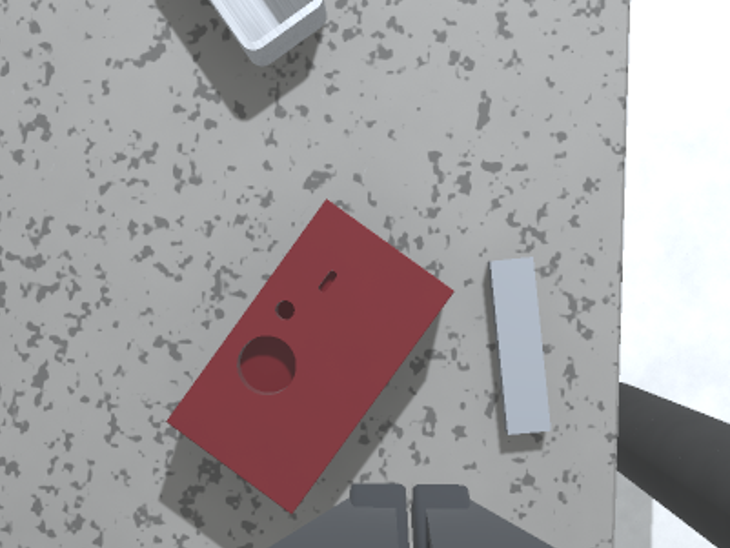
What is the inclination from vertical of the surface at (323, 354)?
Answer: 90°
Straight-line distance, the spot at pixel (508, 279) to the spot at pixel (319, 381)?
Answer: 11.2 cm
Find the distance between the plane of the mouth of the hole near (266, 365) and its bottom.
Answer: 1.1 cm
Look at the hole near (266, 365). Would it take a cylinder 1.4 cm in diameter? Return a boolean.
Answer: True
